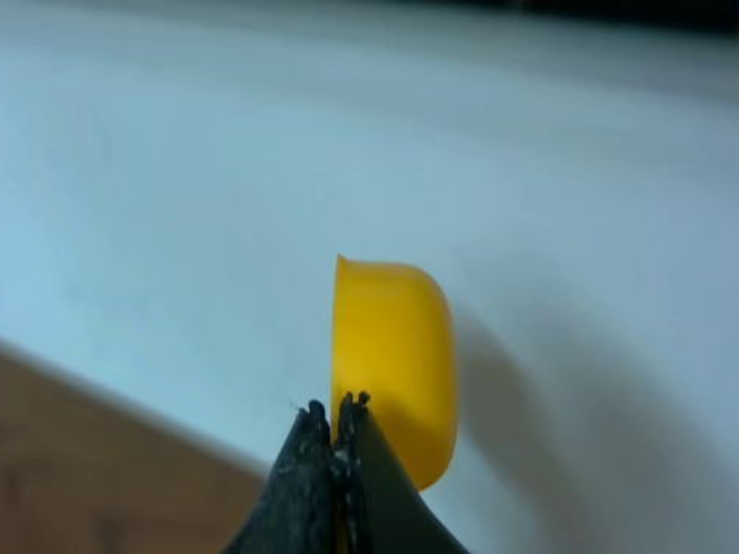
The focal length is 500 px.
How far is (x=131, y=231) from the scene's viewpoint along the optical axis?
1.116 feet

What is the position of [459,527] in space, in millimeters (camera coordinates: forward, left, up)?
(391, -68, -192)

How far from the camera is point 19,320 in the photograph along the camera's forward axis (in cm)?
48.3

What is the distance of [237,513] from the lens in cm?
42.7

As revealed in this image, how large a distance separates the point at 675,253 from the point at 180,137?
0.255 metres

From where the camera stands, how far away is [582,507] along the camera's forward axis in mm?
328

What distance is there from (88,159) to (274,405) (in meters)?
0.226

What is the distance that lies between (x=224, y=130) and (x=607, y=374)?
240 millimetres

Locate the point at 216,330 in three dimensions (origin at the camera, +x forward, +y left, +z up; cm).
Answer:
(36.5, 11.5, -4.0)

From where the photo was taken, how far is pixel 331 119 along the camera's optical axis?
0.803 feet

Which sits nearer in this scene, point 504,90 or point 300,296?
point 504,90

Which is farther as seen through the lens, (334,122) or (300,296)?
(300,296)

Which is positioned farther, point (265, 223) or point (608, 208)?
point (265, 223)

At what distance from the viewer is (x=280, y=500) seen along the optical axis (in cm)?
6.4

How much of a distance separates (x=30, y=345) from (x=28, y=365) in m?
0.034

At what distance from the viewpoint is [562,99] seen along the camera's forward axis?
210 mm

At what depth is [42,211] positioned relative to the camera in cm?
36.5
